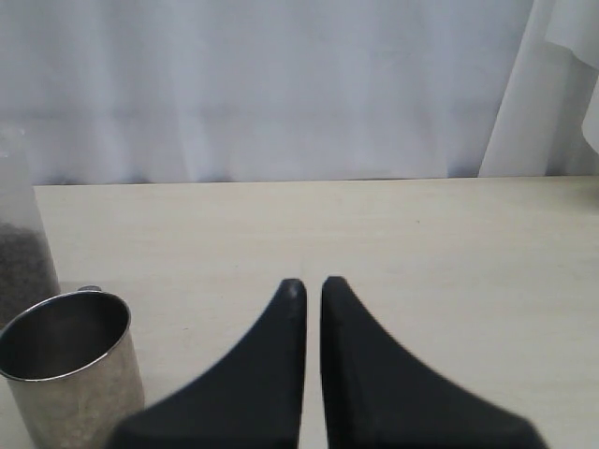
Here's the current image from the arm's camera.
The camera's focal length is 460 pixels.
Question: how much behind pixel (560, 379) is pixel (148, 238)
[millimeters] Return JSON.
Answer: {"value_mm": 200}

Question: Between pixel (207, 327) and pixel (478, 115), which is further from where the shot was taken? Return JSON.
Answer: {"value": "pixel (478, 115)"}

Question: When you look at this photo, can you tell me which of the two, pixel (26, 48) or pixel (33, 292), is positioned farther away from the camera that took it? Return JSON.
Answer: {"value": "pixel (26, 48)"}

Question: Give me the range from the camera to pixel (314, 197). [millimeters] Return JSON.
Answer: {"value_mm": 673}

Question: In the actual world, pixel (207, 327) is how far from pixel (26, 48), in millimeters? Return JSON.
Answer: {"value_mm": 484}

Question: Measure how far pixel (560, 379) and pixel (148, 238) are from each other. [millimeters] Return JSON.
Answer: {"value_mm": 452}

